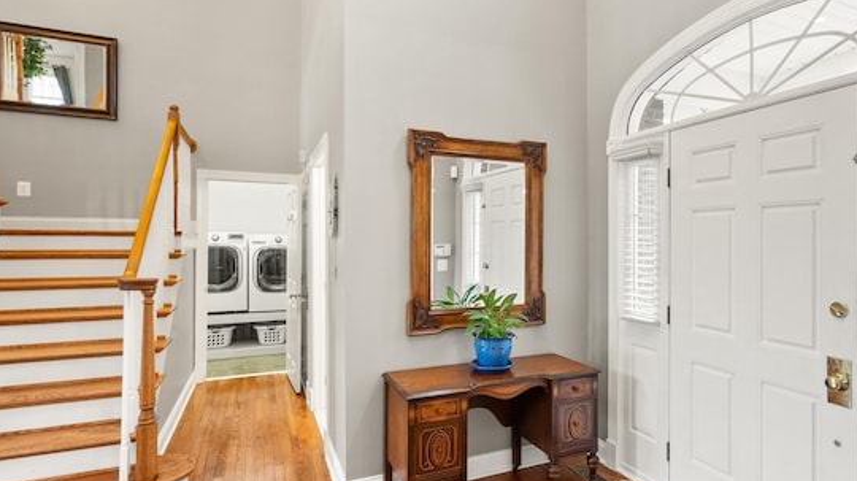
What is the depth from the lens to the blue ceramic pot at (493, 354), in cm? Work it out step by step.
Edge pixels: (473, 350), (512, 350)
Real size across the view: about 22.1 cm
Apparent size = 512 - 473 = 39 px
Focal length: about 500 px
Distance from the camera = focal length * real size / apparent size = 500 * 22.1 / 39 = 283.3 cm
